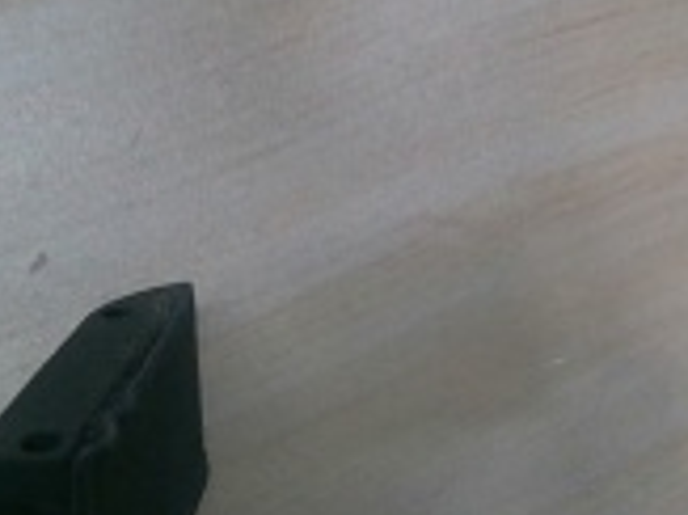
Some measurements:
Relative to the camera, the surface at (546, 94) sits at a depth of 5.0 in.
Straight-line distance, the surface at (14, 213) to the surface at (40, 474): 2.0 in.
The distance separating the surface at (204, 196) and the surface at (44, 103) is roughly 0.8 in.
The estimated depth of the surface at (44, 103) from the camera is 4.3 in.
